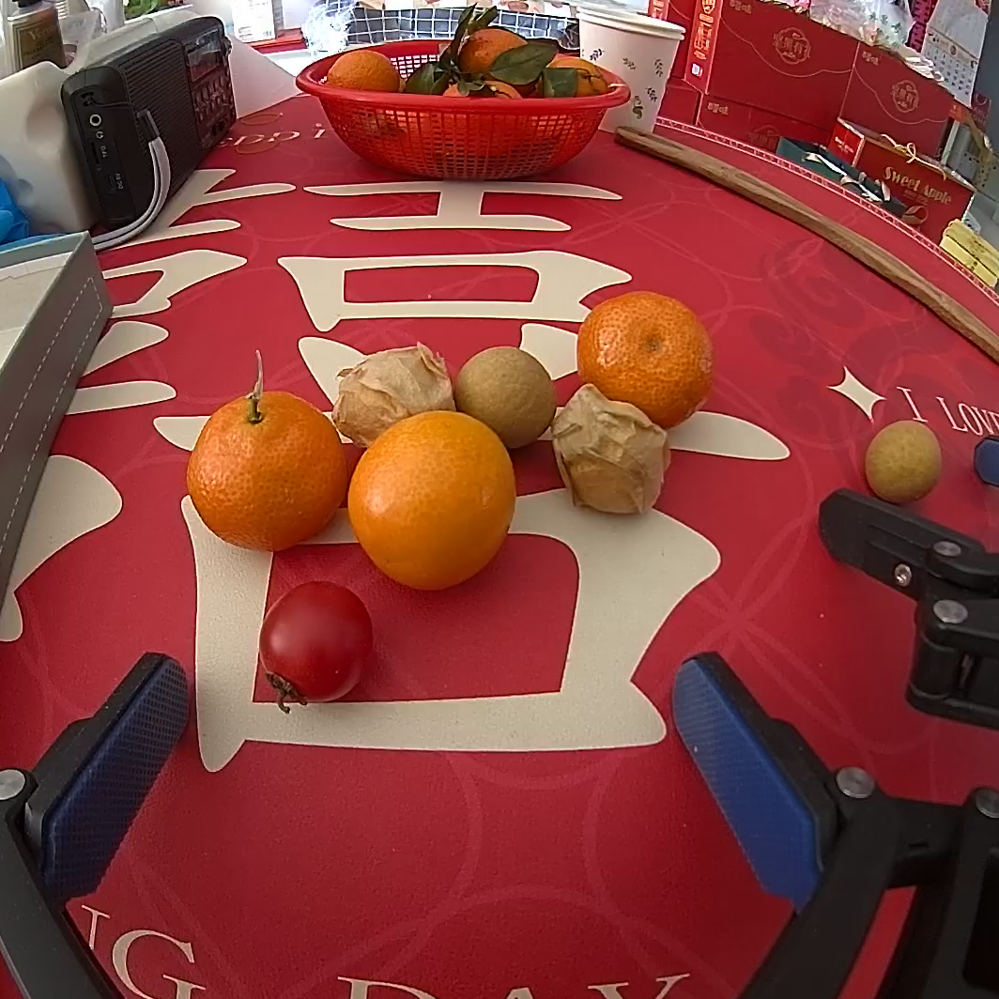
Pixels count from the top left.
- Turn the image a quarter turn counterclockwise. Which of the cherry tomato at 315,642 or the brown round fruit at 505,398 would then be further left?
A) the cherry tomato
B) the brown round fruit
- B
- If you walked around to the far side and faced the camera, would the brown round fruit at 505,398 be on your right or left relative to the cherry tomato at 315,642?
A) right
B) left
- B
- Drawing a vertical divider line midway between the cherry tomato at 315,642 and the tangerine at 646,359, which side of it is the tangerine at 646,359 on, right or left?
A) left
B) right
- B
